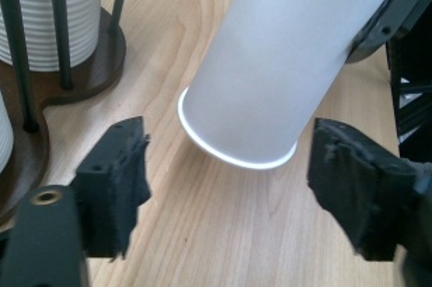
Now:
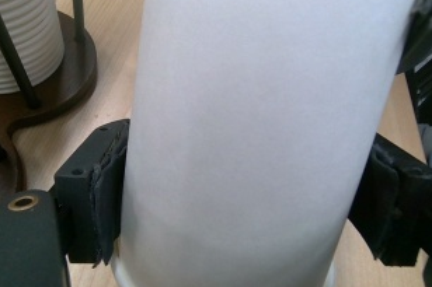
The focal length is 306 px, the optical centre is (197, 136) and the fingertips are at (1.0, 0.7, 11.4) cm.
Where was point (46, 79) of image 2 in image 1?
[80, 63]
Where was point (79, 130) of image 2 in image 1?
[103, 116]
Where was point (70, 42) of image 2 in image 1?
[103, 33]
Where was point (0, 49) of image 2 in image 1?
[55, 31]
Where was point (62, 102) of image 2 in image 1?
[91, 88]
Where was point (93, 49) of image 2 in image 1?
[123, 43]
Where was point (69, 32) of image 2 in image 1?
[104, 24]
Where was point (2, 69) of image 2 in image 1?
[49, 49]
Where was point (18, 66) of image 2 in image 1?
[65, 49]
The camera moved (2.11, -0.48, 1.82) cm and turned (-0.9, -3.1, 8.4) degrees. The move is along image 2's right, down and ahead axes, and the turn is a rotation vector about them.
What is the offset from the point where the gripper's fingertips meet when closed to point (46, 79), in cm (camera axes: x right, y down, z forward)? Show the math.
Match in image 1: (80, 63)
Lens distortion: small
Without the rotation = (80, 63) rotated by (0.9, 3.1, -8.4) degrees = (89, 76)
Shift in x = 89 - 46 = 43 px
Pixels from centre = 89 - 197 = -108 px
Depth = (focal length × move right - pixels from centre × move ahead) / shift = (306 × 2.11 - (-108) × 1.82) / 43 = (645.66 - (-196.56)) / 43 = 842.22 / 43 = 19.6 cm
Right of the camera = (x - centre x) × depth / focal length = (46 - 197) × 19.6 / 306 = -9.7 cm
Down from the camera = (y - centre y) × depth / focal length = (79 - 136) × 19.6 / 306 = -3.7 cm
From the fingertips = (right, down, depth) - fingertips = (-9.7, -3.7, 19.6) - (1.0, 0.7, 11.4) = (-10.7, -4.4, 8.2) cm
Is that point where the fingertips would close? no
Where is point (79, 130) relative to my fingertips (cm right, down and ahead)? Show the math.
Match in image 1: (103, 116)
Lens distortion: small
Without the rotation = (103, 116) rotated by (0.9, 3.1, -8.4) degrees = (118, 124)
Shift in x = 118 - 79 = 39 px
Pixels from centre = 118 - 197 = -79 px
Depth = (focal length × move right - pixels from centre × move ahead) / shift = (306 × 2.11 - (-79) × 1.82) / 39 = (645.66 - (-143.78)) / 39 = 789.44 / 39 = 20.2 cm
Right of the camera = (x - centre x) × depth / focal length = (79 - 197) × 20.2 / 306 = -7.8 cm
Down from the camera = (y - centre y) × depth / focal length = (130 - 136) × 20.2 / 306 = -0.4 cm
From the fingertips = (right, down, depth) - fingertips = (-7.8, -0.4, 20.2) - (1.0, 0.7, 11.4) = (-8.8, -1.1, 8.8) cm
Is that point where the fingertips would close? no
